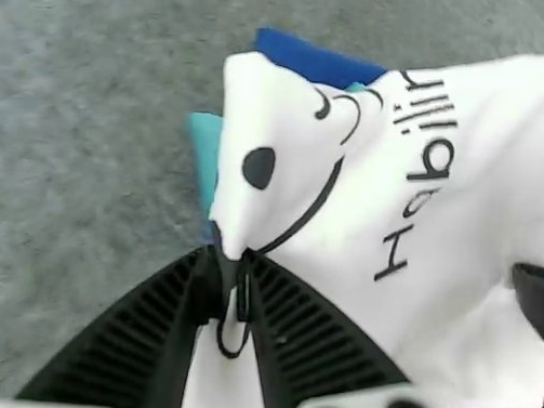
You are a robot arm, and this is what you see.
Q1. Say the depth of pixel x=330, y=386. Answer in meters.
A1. Somewhere near 0.086 meters.

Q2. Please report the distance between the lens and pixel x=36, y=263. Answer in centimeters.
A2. Its depth is about 24.4 centimeters.

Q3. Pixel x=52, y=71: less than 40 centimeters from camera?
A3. Yep.

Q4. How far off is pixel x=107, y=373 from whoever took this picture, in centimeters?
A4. The depth is 8.7 centimeters.

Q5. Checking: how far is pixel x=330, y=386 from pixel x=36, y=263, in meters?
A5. Best guess: 0.204 meters.

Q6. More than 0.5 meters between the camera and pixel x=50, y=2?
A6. Nope.

